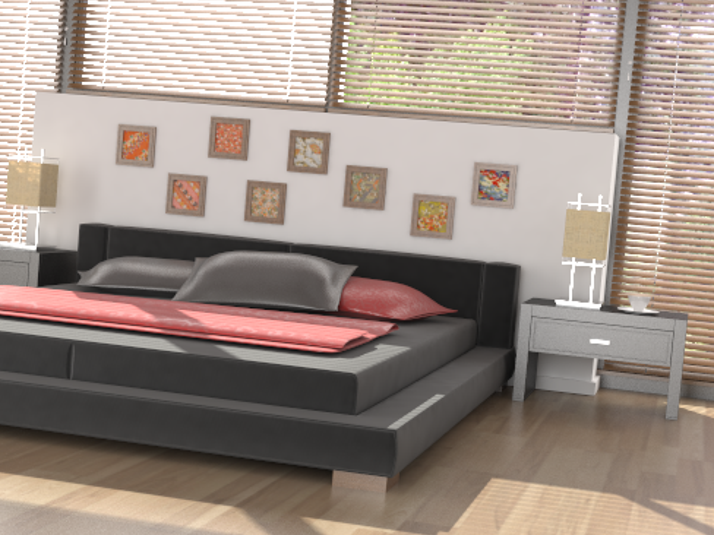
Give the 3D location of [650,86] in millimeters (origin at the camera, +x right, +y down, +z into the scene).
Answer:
(1386, -854, 6095)

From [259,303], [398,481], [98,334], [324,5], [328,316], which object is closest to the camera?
[398,481]

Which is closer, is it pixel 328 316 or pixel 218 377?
pixel 218 377

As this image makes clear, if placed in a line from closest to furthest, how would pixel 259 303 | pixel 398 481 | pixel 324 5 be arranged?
1. pixel 398 481
2. pixel 259 303
3. pixel 324 5

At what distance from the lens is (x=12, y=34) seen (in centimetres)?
692

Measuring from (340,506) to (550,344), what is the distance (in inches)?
88.4

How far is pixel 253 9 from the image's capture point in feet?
21.5

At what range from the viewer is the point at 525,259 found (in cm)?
598

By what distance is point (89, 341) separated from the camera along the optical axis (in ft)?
13.3

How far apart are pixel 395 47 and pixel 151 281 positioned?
178cm

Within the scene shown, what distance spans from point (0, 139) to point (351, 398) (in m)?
3.81

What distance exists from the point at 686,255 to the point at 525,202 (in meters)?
0.82

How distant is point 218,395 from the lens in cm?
394

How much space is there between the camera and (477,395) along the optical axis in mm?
4950

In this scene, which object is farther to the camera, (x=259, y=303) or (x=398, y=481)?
(x=259, y=303)

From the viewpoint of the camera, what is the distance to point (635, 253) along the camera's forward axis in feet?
20.1

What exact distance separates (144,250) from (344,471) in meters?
2.84

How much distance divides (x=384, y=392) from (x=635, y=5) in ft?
9.28

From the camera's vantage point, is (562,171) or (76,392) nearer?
(76,392)

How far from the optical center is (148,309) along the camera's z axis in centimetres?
465

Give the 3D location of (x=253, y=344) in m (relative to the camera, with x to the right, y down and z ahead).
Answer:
(-0.33, 0.25, 4.21)

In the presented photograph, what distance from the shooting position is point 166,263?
5.78m

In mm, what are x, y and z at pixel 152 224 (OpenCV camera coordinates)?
(-1009, -213, 6453)
